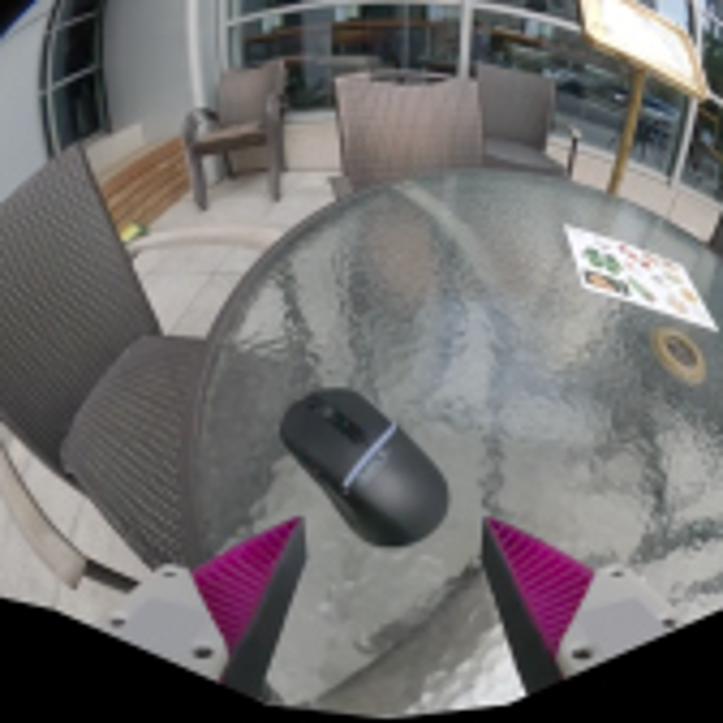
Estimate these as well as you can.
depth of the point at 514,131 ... 73 inches
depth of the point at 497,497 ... 8 inches
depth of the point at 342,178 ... 36 inches
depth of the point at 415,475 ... 8 inches
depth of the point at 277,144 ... 78 inches
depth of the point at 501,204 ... 19 inches
